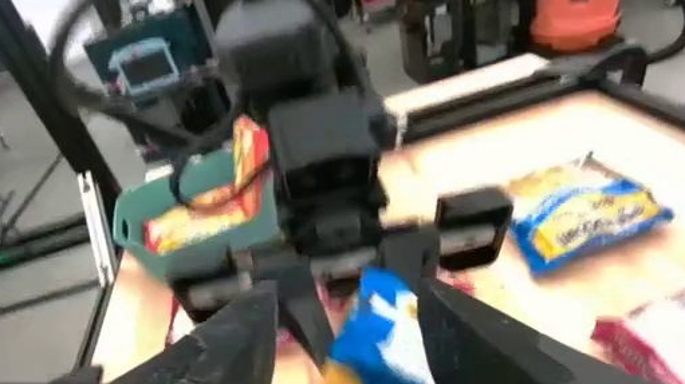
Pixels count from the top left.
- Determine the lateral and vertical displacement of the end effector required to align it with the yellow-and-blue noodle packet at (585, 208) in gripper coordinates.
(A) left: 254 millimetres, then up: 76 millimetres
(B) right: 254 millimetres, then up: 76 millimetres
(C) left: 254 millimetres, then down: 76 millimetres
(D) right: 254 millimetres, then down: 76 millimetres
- D
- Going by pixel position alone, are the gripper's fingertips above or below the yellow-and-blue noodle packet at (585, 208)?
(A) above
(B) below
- B
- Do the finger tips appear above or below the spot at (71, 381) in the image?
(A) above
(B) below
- A
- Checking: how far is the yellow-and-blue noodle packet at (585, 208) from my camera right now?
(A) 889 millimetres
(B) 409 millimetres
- B
